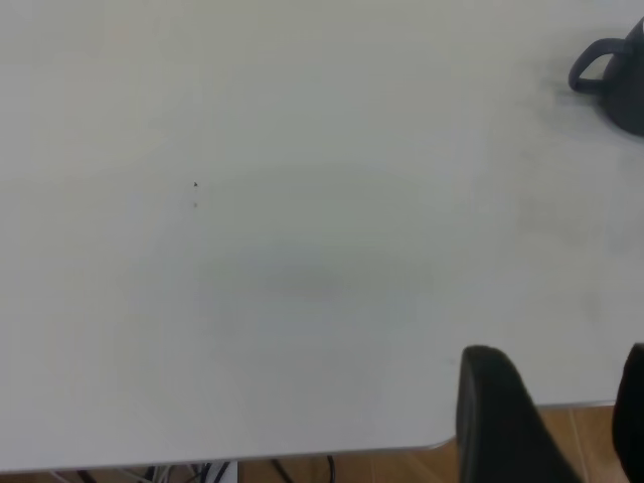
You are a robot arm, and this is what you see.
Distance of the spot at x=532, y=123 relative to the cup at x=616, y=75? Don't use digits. Eight centimetres
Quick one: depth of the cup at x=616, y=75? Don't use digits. Fifty-five centimetres
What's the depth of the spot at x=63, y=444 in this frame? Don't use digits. Forty-six centimetres
